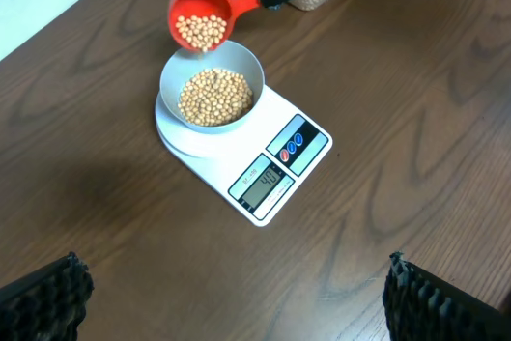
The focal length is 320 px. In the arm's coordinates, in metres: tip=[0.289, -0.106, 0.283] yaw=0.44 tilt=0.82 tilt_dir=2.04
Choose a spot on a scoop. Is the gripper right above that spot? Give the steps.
Scoop: pixel (200, 19)
Spot straight below the gripper: (243, 284)
Offset right in the image ≈ -0.045 m
Offset up in the image ≈ 0.252 m
Image right, in the arm's axes = (cos(yaw), sin(yaw)) = (cos(0.44), sin(0.44)) = (0.905, 0.426)
Image up, in the arm's axes = (-sin(yaw), cos(yaw)) = (-0.426, 0.905)
Move = offset right × image right + offset up × image up = -0.045 × (0.905, 0.426) + 0.252 × (-0.426, 0.905) = (-0.148, 0.209) m
New position = tip + move = (0.289, -0.106) + (-0.148, 0.209) = (0.141, 0.103) m
Length of the move = √((-0.148)² + 0.209²) = 0.256 m
Lined up (within 0.02 m)? 0.256 ≥ 0.02, so no
